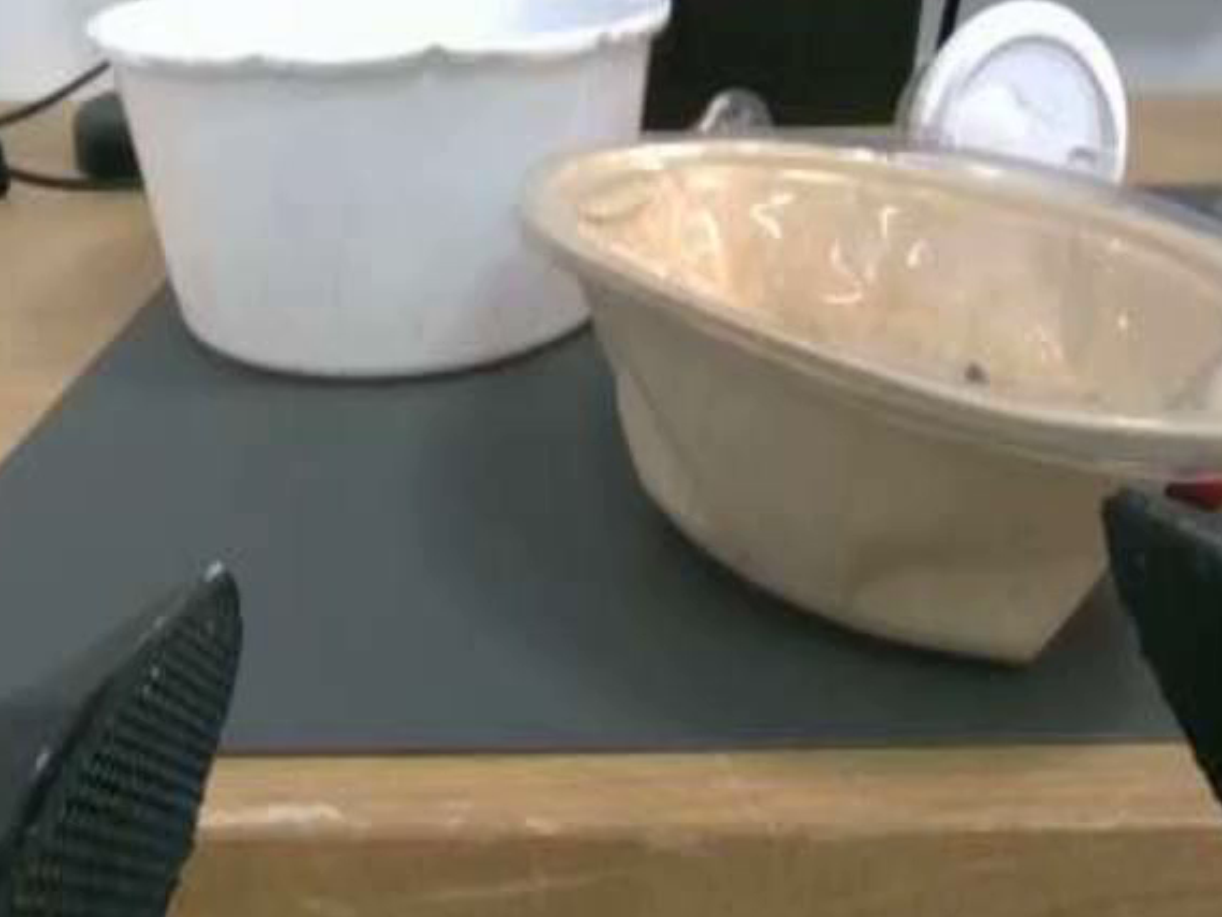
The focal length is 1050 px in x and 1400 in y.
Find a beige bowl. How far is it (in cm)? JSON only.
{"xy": [890, 426], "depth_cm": 21.1}
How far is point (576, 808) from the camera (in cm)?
21.9
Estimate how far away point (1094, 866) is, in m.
0.213
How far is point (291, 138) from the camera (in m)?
0.342
